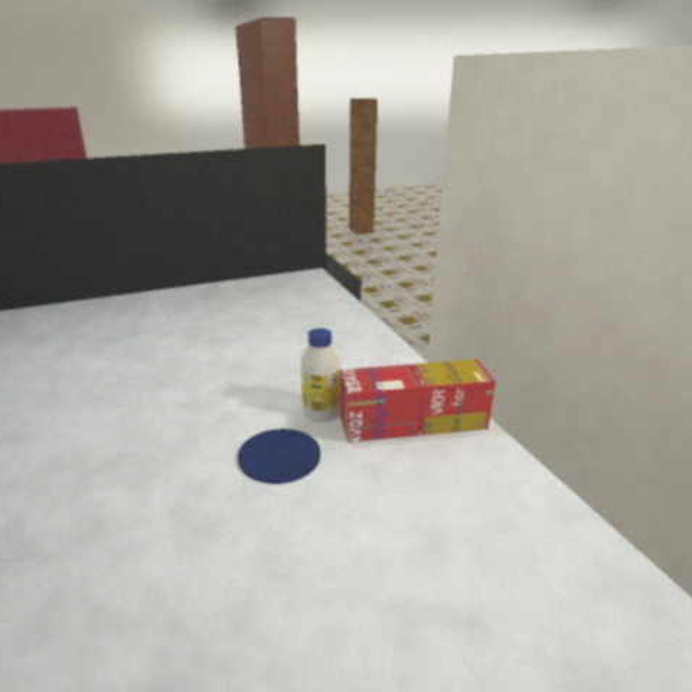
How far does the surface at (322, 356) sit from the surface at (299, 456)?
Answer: 124 mm
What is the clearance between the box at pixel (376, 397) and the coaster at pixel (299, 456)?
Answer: 35 mm
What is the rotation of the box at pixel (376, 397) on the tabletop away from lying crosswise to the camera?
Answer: 10°
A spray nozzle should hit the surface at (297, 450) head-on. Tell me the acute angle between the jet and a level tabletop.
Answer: 90°
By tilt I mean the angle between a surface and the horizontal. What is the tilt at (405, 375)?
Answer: 0°
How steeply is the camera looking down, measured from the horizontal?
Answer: 27°
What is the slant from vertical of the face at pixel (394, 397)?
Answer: 2°
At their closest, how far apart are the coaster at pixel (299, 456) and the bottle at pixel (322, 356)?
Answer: 34 mm
